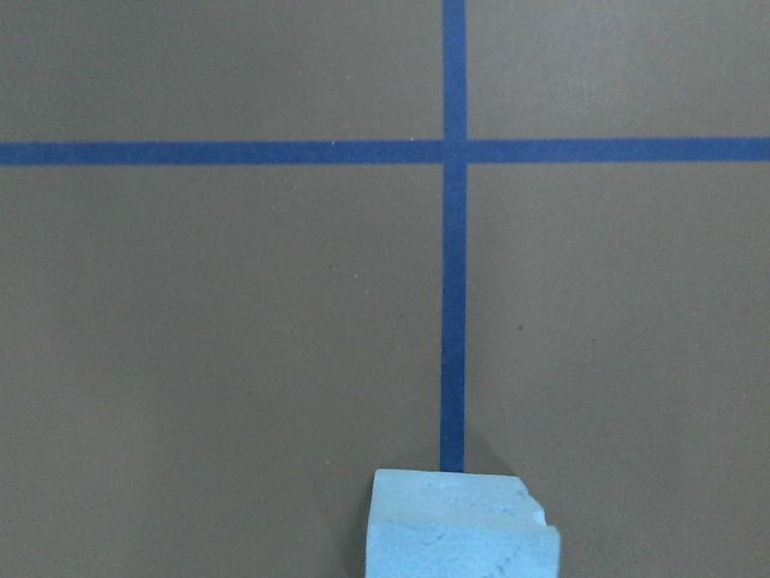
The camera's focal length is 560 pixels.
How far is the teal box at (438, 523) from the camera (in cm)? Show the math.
Physical size ≈ 5.4 cm
Endpoints: (368, 523), (545, 523)
Size in the image = 545 − 368 = 177 px
Distance from the camera = focal length × physical size / size in the image = 560 × 5.4 / 177 = 17.1 cm
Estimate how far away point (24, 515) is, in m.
0.231
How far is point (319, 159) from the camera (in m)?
0.235
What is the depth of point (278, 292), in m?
0.232
